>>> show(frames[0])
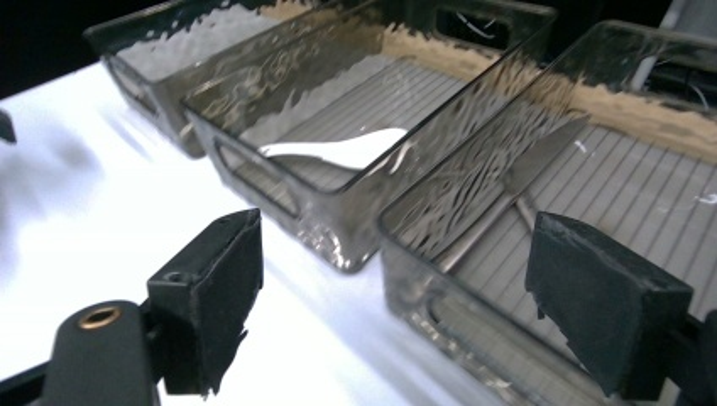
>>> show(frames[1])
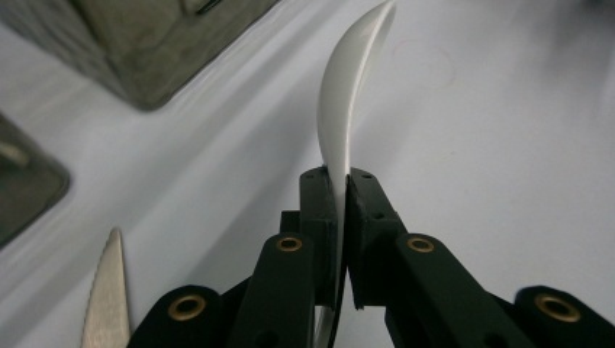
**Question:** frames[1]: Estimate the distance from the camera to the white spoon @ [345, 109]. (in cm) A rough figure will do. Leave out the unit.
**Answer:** 11

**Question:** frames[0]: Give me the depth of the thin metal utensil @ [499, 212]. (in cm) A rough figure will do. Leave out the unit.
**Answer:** 25

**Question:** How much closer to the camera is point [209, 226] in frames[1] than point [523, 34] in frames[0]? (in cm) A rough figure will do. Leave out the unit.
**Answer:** 19

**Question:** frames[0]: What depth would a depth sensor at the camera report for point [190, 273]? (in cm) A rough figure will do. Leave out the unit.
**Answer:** 6

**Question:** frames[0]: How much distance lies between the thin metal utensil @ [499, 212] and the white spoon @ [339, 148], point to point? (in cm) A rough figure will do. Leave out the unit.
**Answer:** 13

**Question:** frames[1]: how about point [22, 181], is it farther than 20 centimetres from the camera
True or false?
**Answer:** false

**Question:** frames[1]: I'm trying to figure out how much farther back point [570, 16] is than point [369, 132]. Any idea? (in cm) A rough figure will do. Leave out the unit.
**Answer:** 6

